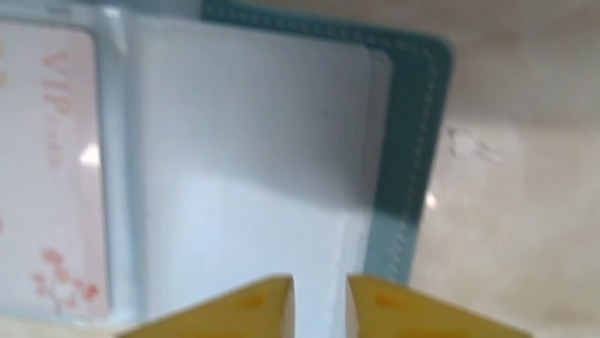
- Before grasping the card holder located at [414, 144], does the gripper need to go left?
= No.
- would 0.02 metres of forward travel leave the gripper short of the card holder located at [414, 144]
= Yes.
